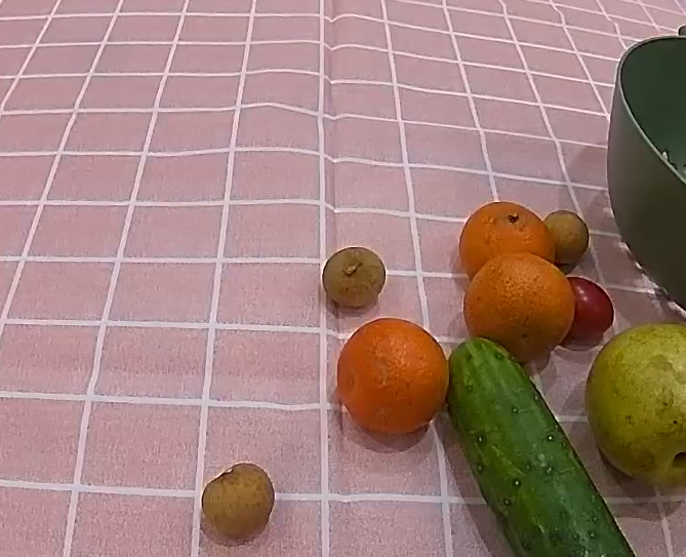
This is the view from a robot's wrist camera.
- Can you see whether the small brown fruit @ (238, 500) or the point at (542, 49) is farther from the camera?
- The point at (542, 49) is the more distant one.
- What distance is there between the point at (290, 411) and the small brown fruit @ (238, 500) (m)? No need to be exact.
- Straight line: 0.05 meters.
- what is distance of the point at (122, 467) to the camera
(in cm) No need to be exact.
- Its depth is about 28 centimeters.
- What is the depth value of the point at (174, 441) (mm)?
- Estimated at 285 millimeters.
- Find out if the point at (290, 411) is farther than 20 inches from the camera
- nope
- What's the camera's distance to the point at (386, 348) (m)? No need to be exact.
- It's roughly 0.28 meters from the lens.
